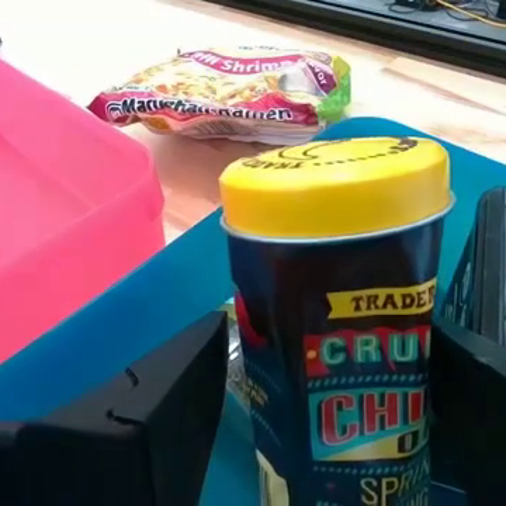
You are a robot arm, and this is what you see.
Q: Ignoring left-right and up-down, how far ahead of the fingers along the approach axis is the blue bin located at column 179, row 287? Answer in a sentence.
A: Counting only the direction the gripper points, the blue bin located at column 179, row 287 is ahead of the jaw tips by 1.9 inches.
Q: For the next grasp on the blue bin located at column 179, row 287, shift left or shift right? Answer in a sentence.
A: Aligning the TCP with the blue bin located at column 179, row 287 requires a shift to the left.
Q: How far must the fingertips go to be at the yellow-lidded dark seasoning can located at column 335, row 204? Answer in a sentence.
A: The Euclidean distance from the gripper fingertips to the yellow-lidded dark seasoning can located at column 335, row 204 is 1.9 inches.
